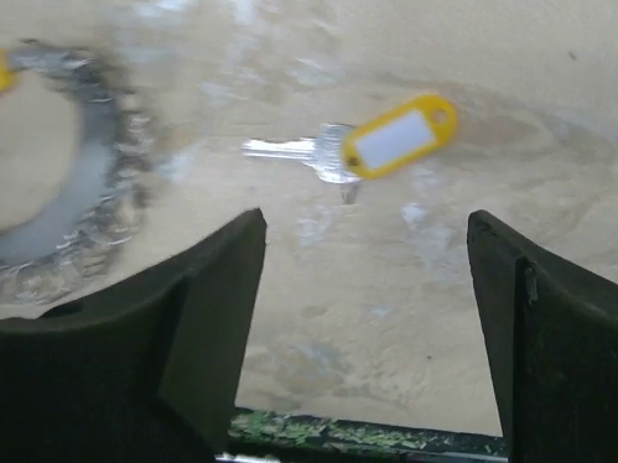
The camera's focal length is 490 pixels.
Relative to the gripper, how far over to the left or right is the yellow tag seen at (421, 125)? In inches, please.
0.9 in right

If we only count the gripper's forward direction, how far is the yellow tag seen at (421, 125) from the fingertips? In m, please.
0.053 m

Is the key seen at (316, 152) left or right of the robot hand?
left

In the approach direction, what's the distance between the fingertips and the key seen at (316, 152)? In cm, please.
5.3 cm

